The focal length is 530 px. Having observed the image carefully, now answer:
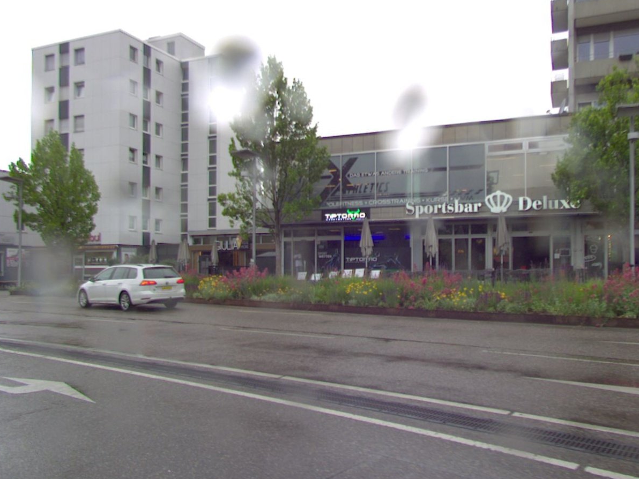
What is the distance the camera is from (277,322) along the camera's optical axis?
13183 millimetres

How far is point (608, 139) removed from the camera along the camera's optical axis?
19.8 m

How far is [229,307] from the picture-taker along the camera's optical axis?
1762 cm

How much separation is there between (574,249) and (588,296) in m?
13.8

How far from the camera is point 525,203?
23.9 m

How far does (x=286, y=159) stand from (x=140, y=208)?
23.8 m

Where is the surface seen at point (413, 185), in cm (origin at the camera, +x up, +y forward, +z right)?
(270, 2711, 482)

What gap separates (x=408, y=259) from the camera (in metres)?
27.2

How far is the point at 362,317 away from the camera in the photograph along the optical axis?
1364cm

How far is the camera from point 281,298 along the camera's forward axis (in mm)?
17216

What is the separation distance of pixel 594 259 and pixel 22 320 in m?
22.3

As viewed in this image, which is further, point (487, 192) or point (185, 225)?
point (185, 225)

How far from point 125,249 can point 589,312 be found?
1574 inches

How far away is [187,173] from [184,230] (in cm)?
510

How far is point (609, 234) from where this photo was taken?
76.4ft

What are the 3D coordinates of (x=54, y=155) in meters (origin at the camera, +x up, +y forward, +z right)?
(4.73, 32.17, -15.29)

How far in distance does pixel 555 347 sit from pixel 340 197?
20729 millimetres

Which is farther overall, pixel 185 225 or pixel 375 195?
pixel 185 225

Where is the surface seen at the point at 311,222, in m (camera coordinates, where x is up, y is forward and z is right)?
(0.87, 28.16, -0.41)

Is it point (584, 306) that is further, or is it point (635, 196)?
point (635, 196)

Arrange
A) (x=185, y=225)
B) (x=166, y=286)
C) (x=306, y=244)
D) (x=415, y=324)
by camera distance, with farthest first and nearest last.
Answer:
(x=185, y=225) → (x=306, y=244) → (x=166, y=286) → (x=415, y=324)

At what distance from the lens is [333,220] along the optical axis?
27.9 metres

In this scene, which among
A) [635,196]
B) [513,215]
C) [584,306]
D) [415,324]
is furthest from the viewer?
[513,215]
